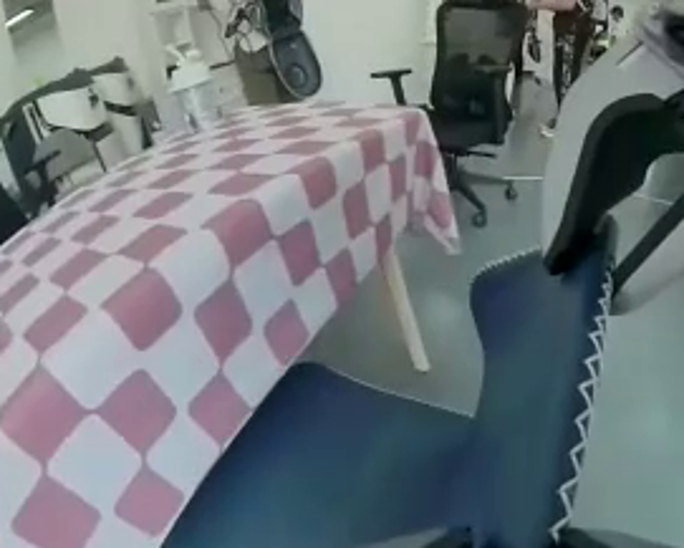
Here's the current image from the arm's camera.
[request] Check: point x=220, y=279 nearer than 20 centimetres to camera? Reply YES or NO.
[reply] NO
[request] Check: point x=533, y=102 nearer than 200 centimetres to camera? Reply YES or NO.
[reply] NO
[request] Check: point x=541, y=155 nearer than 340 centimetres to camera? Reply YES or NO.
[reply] YES
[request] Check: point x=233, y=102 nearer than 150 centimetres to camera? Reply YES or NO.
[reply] NO
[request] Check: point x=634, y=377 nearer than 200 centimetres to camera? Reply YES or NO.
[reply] YES
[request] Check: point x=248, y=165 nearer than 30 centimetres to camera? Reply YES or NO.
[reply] NO
